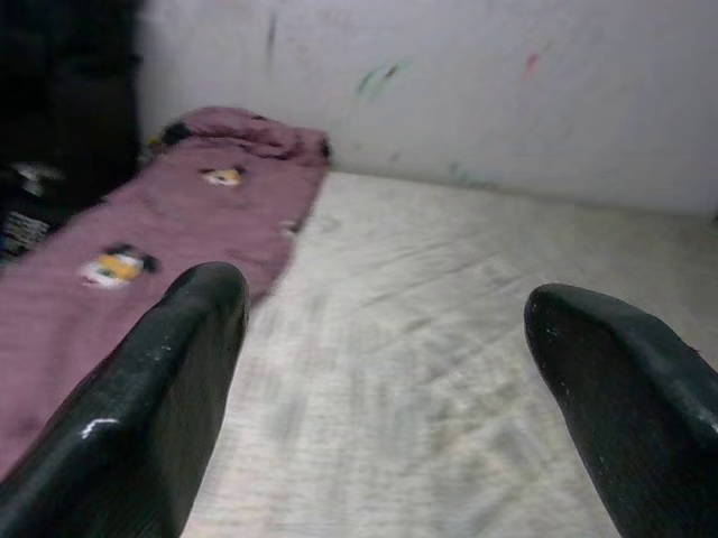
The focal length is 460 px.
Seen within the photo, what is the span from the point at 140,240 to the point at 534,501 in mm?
795

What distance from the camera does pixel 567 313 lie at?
8.7cm

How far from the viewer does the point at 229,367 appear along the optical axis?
0.092 m

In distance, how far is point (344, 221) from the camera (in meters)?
1.124

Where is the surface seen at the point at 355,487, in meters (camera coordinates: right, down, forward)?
(-0.007, 0.251, 0.516)

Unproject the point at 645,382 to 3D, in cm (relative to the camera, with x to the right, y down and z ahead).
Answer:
(4.1, 1.7, 6.5)

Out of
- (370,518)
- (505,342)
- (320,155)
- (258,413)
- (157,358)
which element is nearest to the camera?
(157,358)

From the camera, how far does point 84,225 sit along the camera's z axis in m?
0.914

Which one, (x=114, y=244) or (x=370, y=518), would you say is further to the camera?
(x=114, y=244)

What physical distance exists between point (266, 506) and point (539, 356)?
475 mm

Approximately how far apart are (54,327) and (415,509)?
0.547m

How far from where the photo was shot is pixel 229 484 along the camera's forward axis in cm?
50.1

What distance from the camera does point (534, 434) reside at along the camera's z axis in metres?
0.611

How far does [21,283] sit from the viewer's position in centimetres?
74.0

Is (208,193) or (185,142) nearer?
(208,193)

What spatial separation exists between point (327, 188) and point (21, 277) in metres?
0.757

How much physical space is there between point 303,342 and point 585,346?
0.659 metres

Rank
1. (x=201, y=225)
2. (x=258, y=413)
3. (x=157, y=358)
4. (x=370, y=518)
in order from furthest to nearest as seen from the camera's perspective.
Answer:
(x=201, y=225) → (x=258, y=413) → (x=370, y=518) → (x=157, y=358)

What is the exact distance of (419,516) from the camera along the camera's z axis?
494 mm

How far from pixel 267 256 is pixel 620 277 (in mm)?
796

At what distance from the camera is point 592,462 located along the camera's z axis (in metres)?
0.079

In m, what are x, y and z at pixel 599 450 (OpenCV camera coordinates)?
(0.040, 0.031, 0.076)

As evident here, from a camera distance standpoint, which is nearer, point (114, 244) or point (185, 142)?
point (114, 244)
